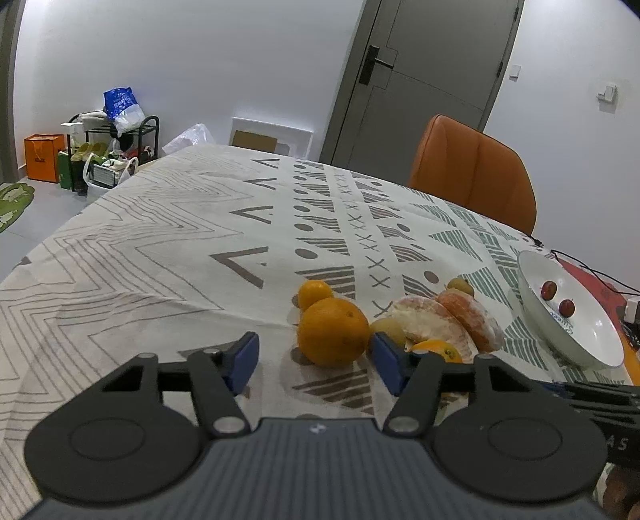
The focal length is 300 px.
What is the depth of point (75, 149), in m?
1.29
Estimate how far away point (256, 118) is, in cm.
142.8
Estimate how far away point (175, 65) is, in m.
1.21
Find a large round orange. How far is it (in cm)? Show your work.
Pixel: (332, 329)
Edge pixels: (333, 297), (333, 366)
Apparent span = 366 - 297 = 69 px
Actual span ≈ 3.8 cm
Depth = focal length * actual span / apparent span = 300 * 3.8 / 69 = 16.5 cm
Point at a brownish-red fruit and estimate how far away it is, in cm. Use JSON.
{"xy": [547, 291], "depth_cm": 29.3}
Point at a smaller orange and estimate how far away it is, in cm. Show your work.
Pixel: (312, 291)
Edge pixels: (297, 300), (328, 284)
Apparent span = sqrt((328 - 297)^2 + (300 - 284)^2) = 35 px
Actual span ≈ 2.2 cm
Depth = focal length * actual span / apparent span = 300 * 2.2 / 35 = 18.9 cm
